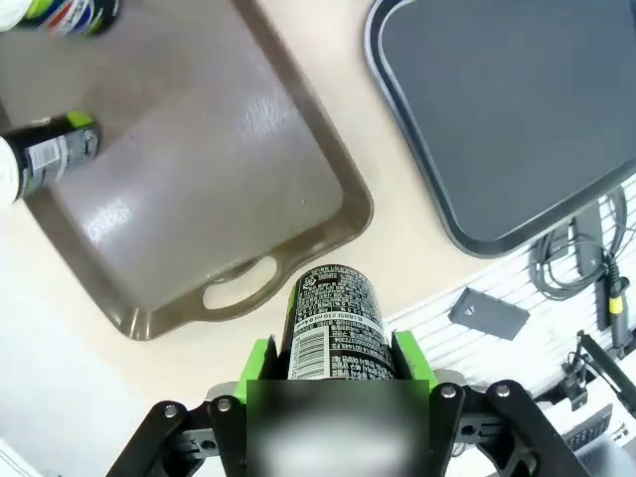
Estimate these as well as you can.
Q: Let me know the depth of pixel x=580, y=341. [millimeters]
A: 495 mm
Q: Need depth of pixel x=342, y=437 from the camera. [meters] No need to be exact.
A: 0.09 m
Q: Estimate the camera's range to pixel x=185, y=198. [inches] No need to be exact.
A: 12 in
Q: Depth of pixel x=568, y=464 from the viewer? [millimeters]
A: 65 mm
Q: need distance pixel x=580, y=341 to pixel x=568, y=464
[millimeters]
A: 593 mm
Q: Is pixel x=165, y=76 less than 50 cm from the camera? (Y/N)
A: Y
